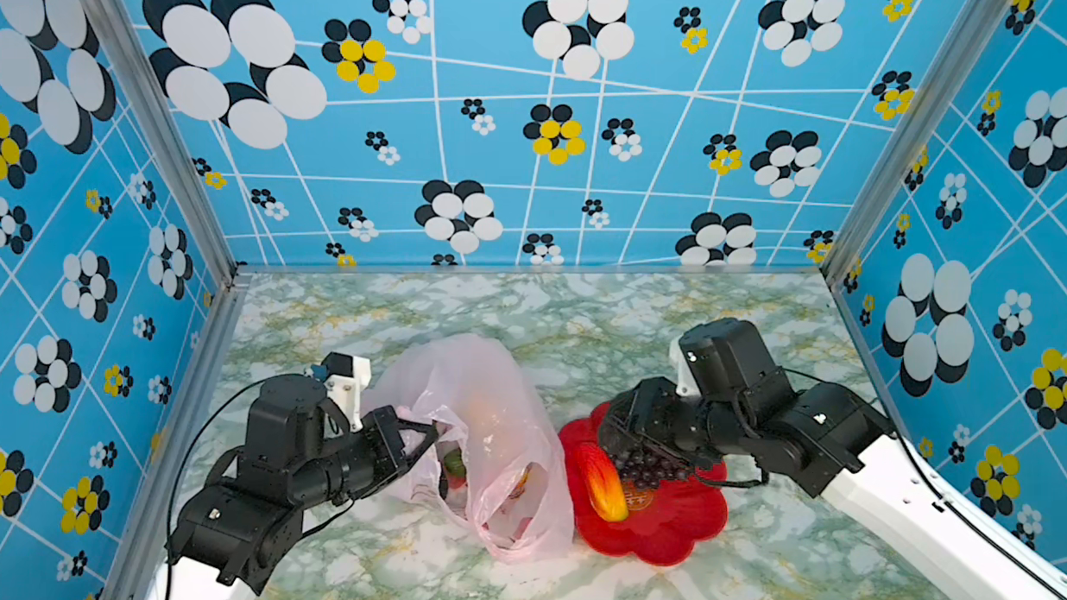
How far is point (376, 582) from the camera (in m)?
0.865
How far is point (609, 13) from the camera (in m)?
0.906
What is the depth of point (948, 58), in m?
0.915
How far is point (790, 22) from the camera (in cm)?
90.9
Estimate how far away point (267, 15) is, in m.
0.897
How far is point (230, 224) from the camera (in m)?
1.193
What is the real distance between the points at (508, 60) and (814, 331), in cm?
70.8
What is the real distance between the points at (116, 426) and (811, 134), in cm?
117.2
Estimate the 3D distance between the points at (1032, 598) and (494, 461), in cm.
53.6
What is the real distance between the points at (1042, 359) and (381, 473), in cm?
82.9
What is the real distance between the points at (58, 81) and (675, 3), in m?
0.823
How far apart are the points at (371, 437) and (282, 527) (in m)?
0.138
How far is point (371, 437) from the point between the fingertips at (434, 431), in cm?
10.3
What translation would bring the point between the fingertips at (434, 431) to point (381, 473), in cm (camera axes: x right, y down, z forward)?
-4.5, 2.7, -9.1
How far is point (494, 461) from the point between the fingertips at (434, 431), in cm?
13.7
